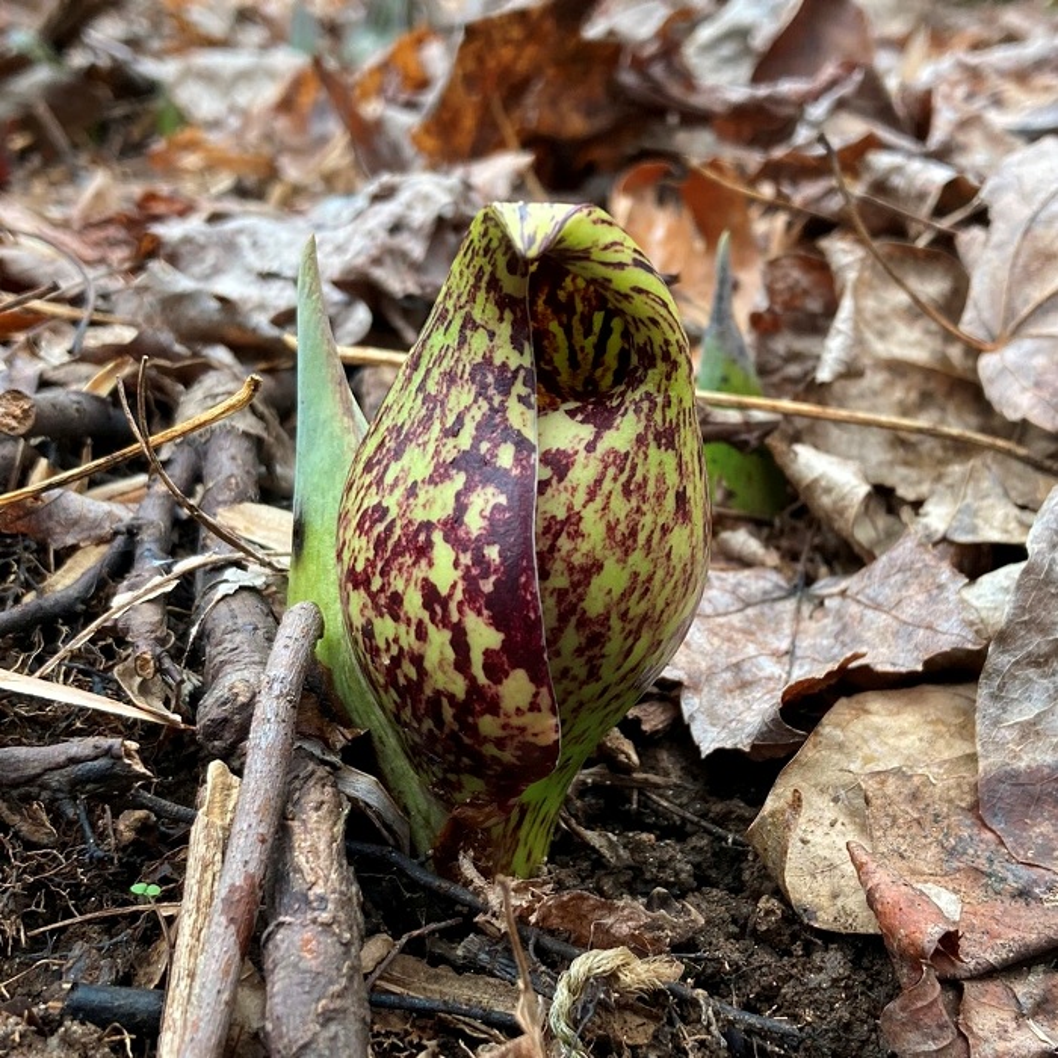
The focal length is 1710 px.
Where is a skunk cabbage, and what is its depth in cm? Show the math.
Location: (519, 526)
Endpoints: (451, 857), (578, 209)
Size in the image = sqrt((578 - 451)**2 + (857 - 209)**2) = 660 px
Physical size ~ 10.0 cm
Depth = focal length * physical size / size in the image = 1710 * 10.0 / 660 = 25.9 cm
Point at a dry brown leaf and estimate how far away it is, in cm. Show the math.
Location: (813, 640)
Endpoints: (680, 691), (965, 582)
Size in the image = sqrt((965 - 680)**2 + (691 - 582)**2) = 305 px
Physical size ~ 6.3 cm
Depth = focal length * physical size / size in the image = 1710 * 6.3 / 305 = 35.3 cm
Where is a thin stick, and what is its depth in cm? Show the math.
Location: (880, 423)
Endpoints: (696, 390), (1055, 466)
Size in the image = sqrt((1055 - 696)**2 + (466 - 390)**2) = 367 px
Physical size ~ 8.4 cm
Depth = focal length * physical size / size in the image = 1710 * 8.4 / 367 = 39.1 cm
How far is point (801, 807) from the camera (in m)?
0.313
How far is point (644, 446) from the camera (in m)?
0.259
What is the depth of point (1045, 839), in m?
0.302
